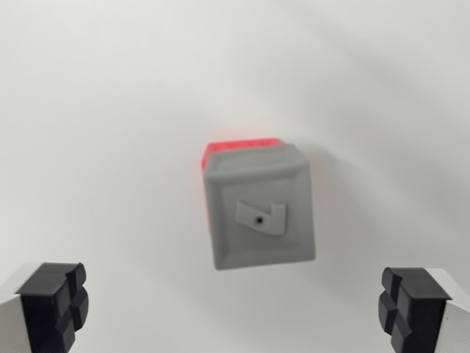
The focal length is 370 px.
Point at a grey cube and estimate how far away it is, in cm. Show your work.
Location: (258, 187)
Opposite edges: (208, 211), (311, 200)
Size in pixels = √((311 − 208)² + (211 − 200)²) = 104 px
Physical size ≈ 5.3 cm
Distance from the camera = focal length × physical size ÷ size in pixels = 370 × 5.3 ÷ 104 = 18.9 cm
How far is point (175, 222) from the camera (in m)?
0.307
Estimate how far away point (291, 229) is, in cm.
19.3
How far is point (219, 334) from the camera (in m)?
0.338
